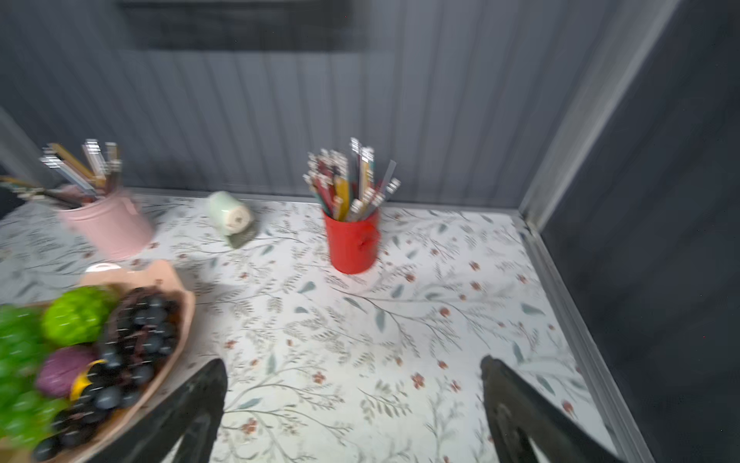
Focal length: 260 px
The side offset from the fingertips to the bumpy lime-green ball near <75, 317> works out to 346 mm to the left.
In the pointing direction, the distance still to close between the jaws and the fruit bowl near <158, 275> is 258 mm.
To center on the wrinkled purple ball near <68, 362>, the arm must translate left.
The horizontal offset in the image from the tool tip to the fruit bowl is 294 mm to the left.
The approach-axis offset between the TCP and the bumpy lime-green ball near <75, 317> is 181 mm.
Along the tool axis, the wrinkled purple ball near <68, 362> sits beyond the tool tip by 147 mm.
